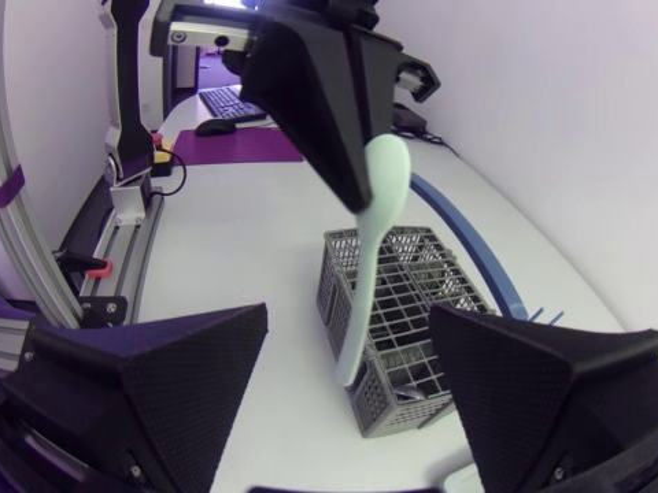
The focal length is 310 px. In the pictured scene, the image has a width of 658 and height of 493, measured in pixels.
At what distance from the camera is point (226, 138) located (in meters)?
0.816

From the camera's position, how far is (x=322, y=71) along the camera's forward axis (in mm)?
103

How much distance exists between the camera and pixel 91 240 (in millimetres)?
1455

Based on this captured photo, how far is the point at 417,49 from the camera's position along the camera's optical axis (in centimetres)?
111.6

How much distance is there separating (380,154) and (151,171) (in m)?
0.668

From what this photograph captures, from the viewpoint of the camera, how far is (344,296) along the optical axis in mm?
308

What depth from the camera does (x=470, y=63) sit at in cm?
84.0

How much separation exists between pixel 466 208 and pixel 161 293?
674mm

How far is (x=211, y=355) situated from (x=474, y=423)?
75mm

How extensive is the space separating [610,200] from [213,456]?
78.5 centimetres

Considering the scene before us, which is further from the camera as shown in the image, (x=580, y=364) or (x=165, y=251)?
(x=165, y=251)

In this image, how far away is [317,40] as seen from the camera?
103 mm

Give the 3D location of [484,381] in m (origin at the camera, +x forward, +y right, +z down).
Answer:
(0.069, 0.040, 0.036)

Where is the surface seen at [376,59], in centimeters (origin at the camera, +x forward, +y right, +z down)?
(11.9, 2.0, -8.3)

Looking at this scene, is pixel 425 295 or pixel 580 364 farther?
pixel 425 295

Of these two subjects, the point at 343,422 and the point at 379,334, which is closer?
the point at 379,334

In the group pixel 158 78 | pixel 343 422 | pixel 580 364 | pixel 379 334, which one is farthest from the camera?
pixel 158 78

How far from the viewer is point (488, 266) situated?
204mm

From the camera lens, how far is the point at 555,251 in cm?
62.3

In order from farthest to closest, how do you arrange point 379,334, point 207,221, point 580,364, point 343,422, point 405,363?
point 207,221 > point 343,422 > point 379,334 > point 405,363 > point 580,364

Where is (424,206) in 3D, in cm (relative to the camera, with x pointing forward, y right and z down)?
(68.5, 21.7, -9.2)

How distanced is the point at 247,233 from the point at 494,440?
0.503m

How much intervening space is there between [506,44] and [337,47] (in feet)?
3.034
